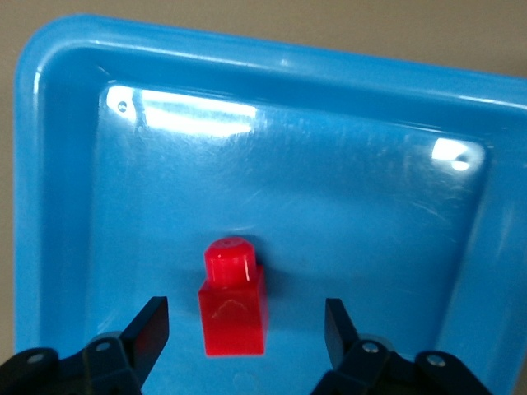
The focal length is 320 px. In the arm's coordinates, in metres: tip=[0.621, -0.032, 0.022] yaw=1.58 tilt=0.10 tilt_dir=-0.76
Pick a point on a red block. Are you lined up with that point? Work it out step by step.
Red block: pixel (233, 299)
Where the gripper would land: (246, 321)
Offset right in the picture ≈ -0.006 m
Offset up in the picture ≈ 0.014 m
Picture right, in the arm's axes = (cos(yaw), sin(yaw)) = (cos(1.58), sin(1.58)) = (-0.009, 1.000)
Picture up, in the arm's axes = (-sin(yaw), cos(yaw)) = (-1.000, -0.009)
Move = offset right × picture right + offset up × picture up = -0.006 × (-0.009, 1.000) + 0.014 × (-1.000, -0.009) = (-0.014, -0.006) m
New position = tip + move = (0.621, -0.032) + (-0.014, -0.006) = (0.607, -0.038) m
Distance to move = √((-0.014)² + (-0.006)²) = 0.015 m
Lined up (within 0.02 m)? 0.015 < 0.02, so yes
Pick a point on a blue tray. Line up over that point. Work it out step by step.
Blue tray: pixel (370, 174)
Where the gripper would land: (246, 321)
Offset right in the picture ≈ 0.067 m
Offset up in the picture ≈ 0.073 m
Picture right, in the arm's axes = (cos(yaw), sin(yaw)) = (cos(1.58), sin(1.58)) = (-0.009, 1.000)
Picture up, in the arm's axes = (-sin(yaw), cos(yaw)) = (-1.000, -0.009)
Move = offset right × picture right + offset up × picture up = 0.067 × (-0.009, 1.000) + 0.073 × (-1.000, -0.009) = (-0.074, 0.066) m
New position = tip + move = (0.621, -0.032) + (-0.074, 0.066) = (0.547, 0.034) m
Distance to move = √((-0.074)² + 0.066²) = 0.099 m
Lined up already (within 0.02 m)? 0.099 ≥ 0.02, so no
